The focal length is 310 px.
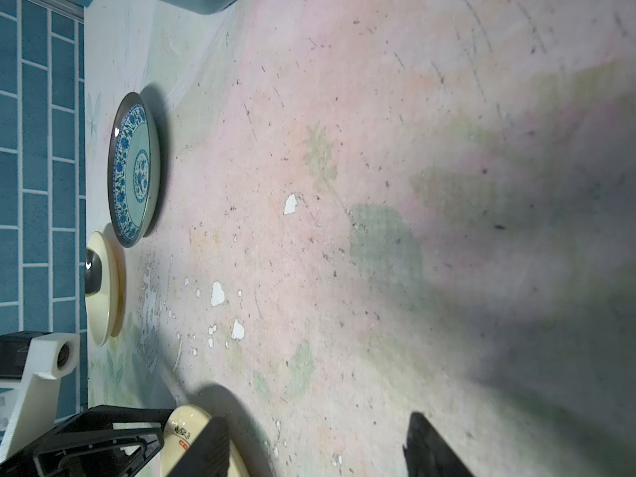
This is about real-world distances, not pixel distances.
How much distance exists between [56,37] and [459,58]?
774 mm

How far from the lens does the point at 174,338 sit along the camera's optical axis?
28.7cm

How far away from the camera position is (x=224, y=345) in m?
0.23

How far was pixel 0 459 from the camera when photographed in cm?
19.7

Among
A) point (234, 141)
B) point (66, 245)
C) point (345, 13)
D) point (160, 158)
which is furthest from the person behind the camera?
point (66, 245)

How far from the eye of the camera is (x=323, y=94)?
0.16 m

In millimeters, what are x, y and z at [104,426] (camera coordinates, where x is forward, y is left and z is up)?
(242, 176, -144)

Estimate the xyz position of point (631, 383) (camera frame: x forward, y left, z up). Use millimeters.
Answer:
(85, -85, -37)

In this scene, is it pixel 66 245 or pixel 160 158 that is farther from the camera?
pixel 66 245

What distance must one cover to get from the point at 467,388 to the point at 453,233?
0.05 meters

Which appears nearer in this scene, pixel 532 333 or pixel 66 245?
pixel 532 333

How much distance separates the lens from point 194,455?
0.07 metres

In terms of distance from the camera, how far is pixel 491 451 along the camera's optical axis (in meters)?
0.11

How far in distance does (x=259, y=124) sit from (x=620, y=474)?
210 mm

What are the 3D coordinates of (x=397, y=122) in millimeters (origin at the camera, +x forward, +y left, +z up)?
(134, -33, 45)

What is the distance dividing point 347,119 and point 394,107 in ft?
0.08

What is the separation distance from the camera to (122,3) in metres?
0.41

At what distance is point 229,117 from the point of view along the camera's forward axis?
224 mm

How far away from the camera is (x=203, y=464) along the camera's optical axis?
0.07m

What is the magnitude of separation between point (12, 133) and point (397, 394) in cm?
73.6

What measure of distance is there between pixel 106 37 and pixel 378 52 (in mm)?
519

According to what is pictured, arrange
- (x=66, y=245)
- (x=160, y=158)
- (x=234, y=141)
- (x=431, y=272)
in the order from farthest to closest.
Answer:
1. (x=66, y=245)
2. (x=160, y=158)
3. (x=234, y=141)
4. (x=431, y=272)

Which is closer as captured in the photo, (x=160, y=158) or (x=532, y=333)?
(x=532, y=333)
